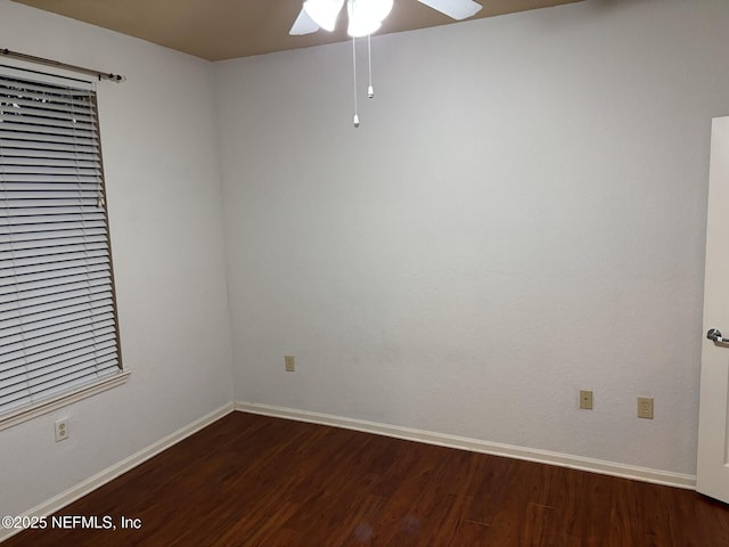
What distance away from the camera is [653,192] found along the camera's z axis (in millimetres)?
2691

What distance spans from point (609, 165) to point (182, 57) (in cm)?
266

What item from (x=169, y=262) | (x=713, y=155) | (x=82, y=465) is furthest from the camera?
(x=169, y=262)

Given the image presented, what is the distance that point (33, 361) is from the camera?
2.64 m

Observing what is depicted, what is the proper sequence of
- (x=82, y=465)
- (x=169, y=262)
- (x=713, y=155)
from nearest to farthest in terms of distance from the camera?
(x=713, y=155) → (x=82, y=465) → (x=169, y=262)

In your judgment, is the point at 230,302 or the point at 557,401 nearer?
the point at 557,401

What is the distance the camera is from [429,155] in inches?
124

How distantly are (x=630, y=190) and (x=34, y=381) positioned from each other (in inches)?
123

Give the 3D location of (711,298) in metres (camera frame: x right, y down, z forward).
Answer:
(1.63, 0.12, 2.53)

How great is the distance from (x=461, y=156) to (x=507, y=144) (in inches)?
10.3

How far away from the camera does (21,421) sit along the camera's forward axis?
2566 millimetres

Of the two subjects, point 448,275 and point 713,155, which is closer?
point 713,155

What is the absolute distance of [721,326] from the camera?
8.25 ft

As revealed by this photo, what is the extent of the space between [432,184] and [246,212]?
4.47 feet

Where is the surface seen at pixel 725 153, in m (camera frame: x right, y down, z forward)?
(1.62, -0.54, 2.41)

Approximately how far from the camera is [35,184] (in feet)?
8.59

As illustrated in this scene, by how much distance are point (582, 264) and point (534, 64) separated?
1.10 metres

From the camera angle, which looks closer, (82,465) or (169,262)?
(82,465)

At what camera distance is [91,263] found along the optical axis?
114 inches

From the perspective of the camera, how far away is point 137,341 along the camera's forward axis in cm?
320

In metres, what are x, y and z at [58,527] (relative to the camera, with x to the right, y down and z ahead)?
(-1.48, 1.23, 2.60)

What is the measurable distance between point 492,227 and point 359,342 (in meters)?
1.15

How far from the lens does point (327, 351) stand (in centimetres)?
364
